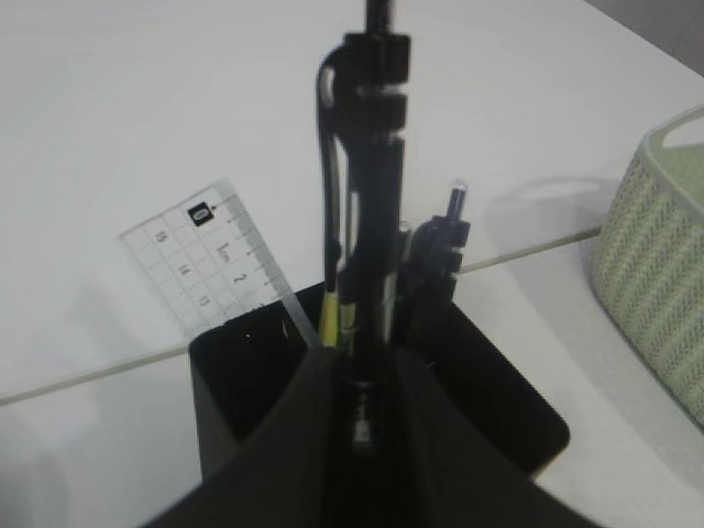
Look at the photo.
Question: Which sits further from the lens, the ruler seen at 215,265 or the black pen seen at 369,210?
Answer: the ruler

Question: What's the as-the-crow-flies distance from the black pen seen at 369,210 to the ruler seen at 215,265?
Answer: approximately 5.7 centimetres

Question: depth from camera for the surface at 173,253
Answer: approximately 13.1 centimetres

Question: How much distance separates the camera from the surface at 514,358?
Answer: approximately 27.8 centimetres

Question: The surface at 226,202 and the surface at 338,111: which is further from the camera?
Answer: the surface at 226,202

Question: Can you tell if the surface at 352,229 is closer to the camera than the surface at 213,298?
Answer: yes

